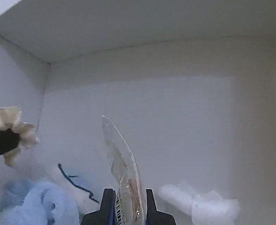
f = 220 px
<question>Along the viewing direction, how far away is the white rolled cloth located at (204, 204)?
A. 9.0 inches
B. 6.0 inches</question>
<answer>B</answer>
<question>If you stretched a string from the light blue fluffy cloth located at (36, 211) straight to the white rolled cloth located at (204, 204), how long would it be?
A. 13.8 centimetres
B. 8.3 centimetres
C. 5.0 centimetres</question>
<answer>A</answer>
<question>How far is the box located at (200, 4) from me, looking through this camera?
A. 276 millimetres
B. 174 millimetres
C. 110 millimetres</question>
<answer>B</answer>
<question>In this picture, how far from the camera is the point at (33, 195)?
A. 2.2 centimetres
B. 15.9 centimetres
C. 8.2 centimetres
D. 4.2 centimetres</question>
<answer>B</answer>
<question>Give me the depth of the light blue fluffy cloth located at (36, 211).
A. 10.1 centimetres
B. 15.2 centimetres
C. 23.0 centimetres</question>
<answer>B</answer>
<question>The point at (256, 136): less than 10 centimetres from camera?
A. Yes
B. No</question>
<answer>B</answer>
